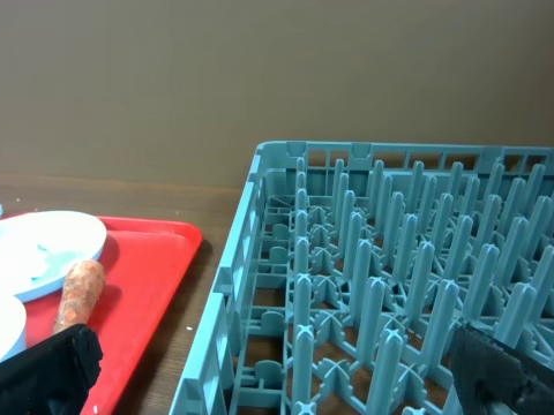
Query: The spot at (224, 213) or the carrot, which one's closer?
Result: Out of the carrot and the spot at (224, 213), closest to the camera is the carrot.
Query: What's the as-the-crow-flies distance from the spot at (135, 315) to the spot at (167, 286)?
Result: Measured in 3D, the distance from the spot at (135, 315) to the spot at (167, 286) is 4.9 centimeters.
